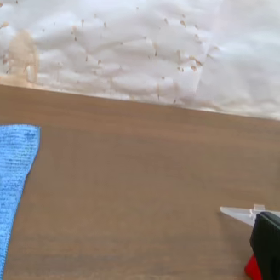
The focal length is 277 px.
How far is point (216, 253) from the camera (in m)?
0.30
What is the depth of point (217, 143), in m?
0.53
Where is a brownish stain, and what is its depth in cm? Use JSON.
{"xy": [12, 51], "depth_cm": 57.0}
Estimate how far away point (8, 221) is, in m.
0.29
